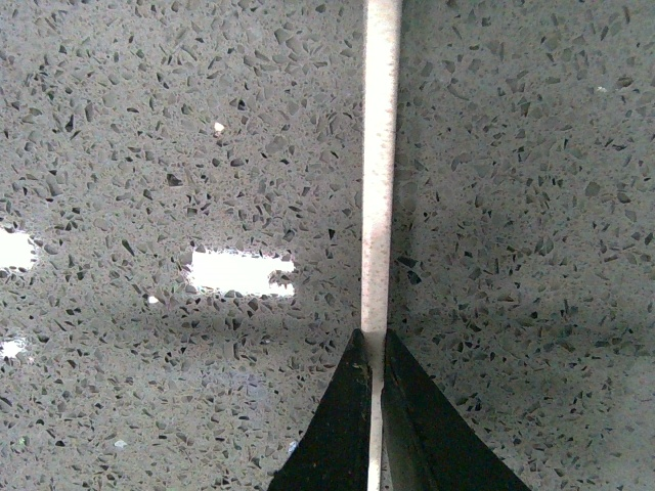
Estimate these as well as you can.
> Estimate how far from the lens pixel (465, 229) is. Measure in mm. Reply in plain English.
It's about 95 mm away.
> Give me the depth of pixel (444, 123). Measure in mm. Reply in plain English.
I'd estimate 90 mm.
> From the camera's point of view, is pixel (150, 258) more than 52 mm away? Yes or no?
Yes
> From the camera, how far is pixel (129, 257)? Measure in mm. Reply in plain English.
Approximately 104 mm.
> Pixel (23, 426) is how far from the camera? Measure in mm. Reply in plain English.
Pixel (23, 426) sits about 118 mm away.
